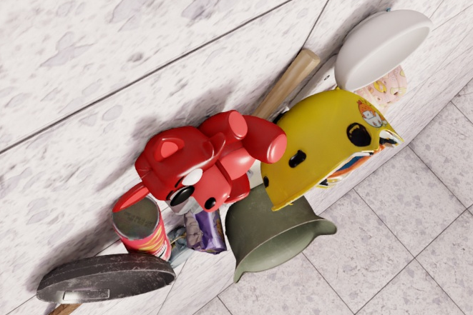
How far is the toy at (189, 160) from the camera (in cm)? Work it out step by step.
Edges: (114, 204), (286, 148)
True span ≈ 23.1 cm
Span in pixels = √((286 − 114)² + (204 − 148)²) = 181 px
Focal length ≈ 660 px
Distance = focal length × true span ÷ span in pixels = 660 × 23.1 ÷ 181 = 84.2 cm
